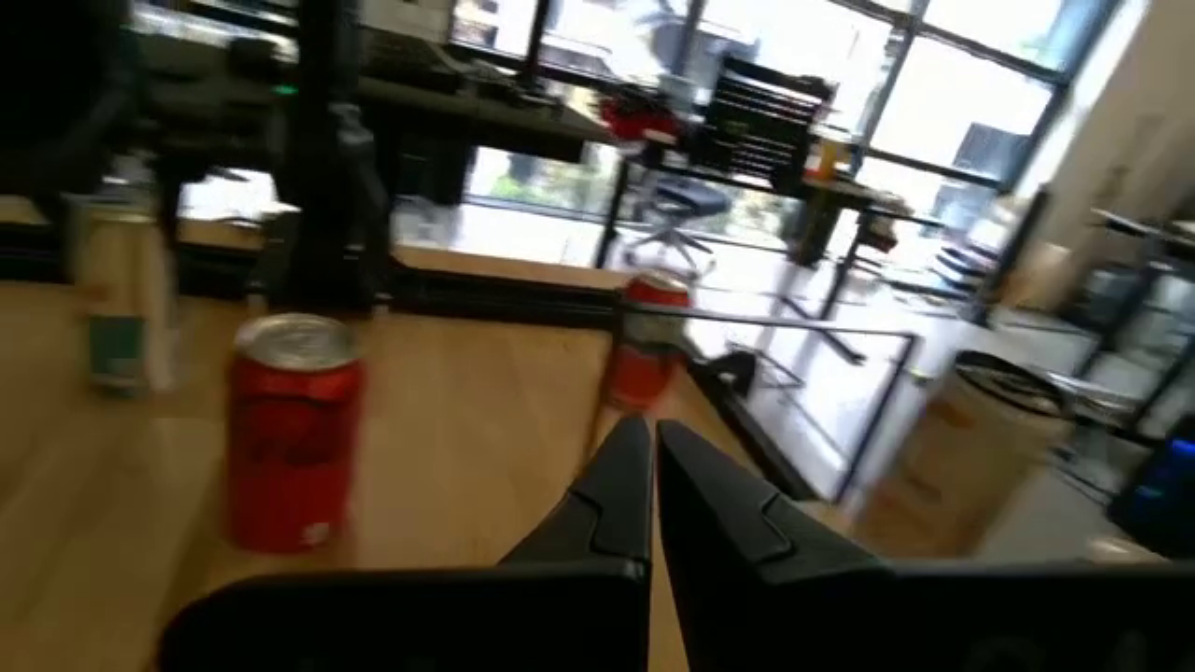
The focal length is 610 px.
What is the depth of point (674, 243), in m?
3.685
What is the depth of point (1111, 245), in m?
4.463
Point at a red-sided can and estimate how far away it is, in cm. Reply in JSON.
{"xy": [295, 374], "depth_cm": 28.5}
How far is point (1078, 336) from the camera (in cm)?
446.3
